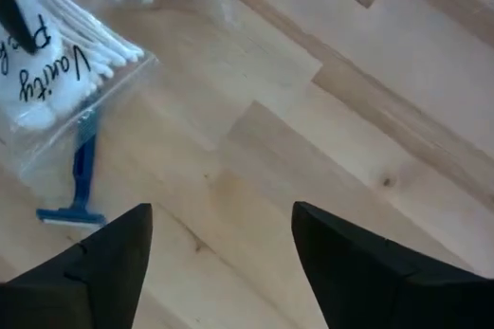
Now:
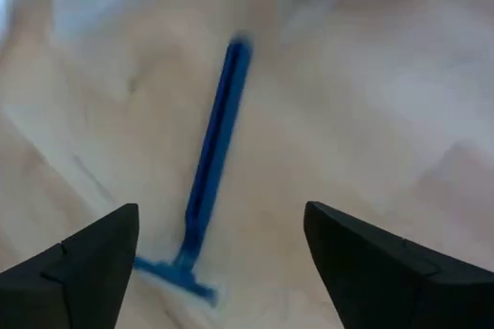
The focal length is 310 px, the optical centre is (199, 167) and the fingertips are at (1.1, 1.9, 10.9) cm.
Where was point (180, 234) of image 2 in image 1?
[74, 185]
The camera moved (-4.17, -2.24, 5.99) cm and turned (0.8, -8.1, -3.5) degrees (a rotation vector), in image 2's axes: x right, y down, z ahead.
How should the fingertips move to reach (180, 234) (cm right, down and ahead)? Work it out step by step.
Same point in image 1: (74, 185)
Lens distortion: small
With the camera's turn undone = (74, 185) rotated by (-0.8, 8.1, 3.5) degrees = (121, 182)
Shift in x = 121 − 180 = -59 px
Pixels from centre = 121 − 199 = -78 px
Depth = (focal length × move right − pixels from centre × move ahead) ÷ shift = (310 × (-4.17) − (-78) × 5.99) ÷ (-59) = (-1292.7 − (-467.22)) ÷ (-59) = -825.48 ÷ (-59) = 14.0 cm
Right of the camera = (x − centre x) × depth ÷ focal length = (180 − 199) × 14.0 ÷ 310 = -0.9 cm
Down from the camera = (y − centre y) × depth ÷ focal length = (234 − 167) × 14.0 ÷ 310 = 3.0 cm
Offset = (right, down, depth) − fingertips = (-0.9, 3.0, 14.0) − (1.1, 1.9, 10.9) = (-2.0, 1.1, 3.1) cm
Would closing now pinch that exact spot? no
